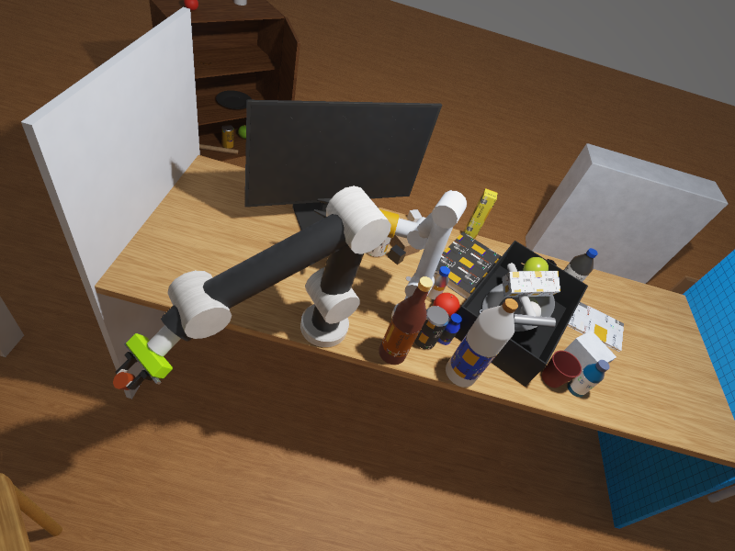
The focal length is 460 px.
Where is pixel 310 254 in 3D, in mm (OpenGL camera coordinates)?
(-117, 42, -936)

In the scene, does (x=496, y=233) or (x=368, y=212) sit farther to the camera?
(x=496, y=233)

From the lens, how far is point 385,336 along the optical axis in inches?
46.50

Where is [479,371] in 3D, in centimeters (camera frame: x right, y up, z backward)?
(28.2, -24.2, -116.0)

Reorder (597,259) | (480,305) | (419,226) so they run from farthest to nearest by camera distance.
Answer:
(597,259), (480,305), (419,226)

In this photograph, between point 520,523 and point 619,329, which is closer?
point 619,329

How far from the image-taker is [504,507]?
5.463 feet

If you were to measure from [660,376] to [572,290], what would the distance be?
14.05 inches

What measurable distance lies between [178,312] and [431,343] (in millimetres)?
650

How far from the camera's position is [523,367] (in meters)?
1.23

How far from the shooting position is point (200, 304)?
0.91 m

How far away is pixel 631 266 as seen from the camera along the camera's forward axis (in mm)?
2526

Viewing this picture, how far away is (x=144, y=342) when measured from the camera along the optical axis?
37.08 inches

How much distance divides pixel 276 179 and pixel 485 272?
0.72m

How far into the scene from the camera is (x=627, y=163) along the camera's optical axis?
2197 millimetres

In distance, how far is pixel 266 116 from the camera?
1.17 meters

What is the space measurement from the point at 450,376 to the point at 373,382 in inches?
28.10
